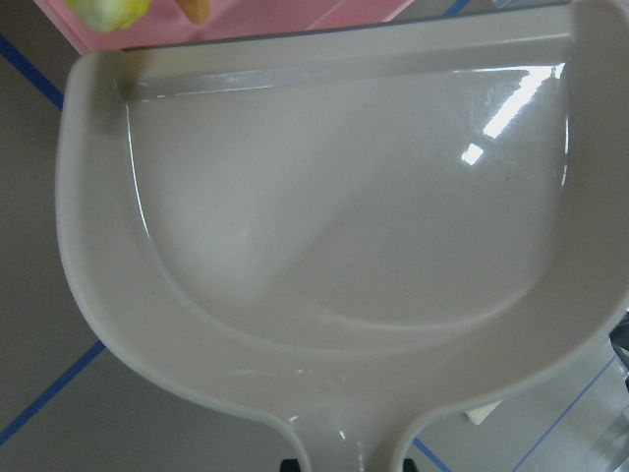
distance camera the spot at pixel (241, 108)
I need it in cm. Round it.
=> About 20 cm.
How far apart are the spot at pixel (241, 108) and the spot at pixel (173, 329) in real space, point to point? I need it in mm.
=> I'd say 99 mm.
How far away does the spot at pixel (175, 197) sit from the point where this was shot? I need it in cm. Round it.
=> 20 cm from the camera.
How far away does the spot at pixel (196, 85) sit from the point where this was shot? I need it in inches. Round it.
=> Looks like 8 in.
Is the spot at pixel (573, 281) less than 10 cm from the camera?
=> No.
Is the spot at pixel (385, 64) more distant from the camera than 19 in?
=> No.
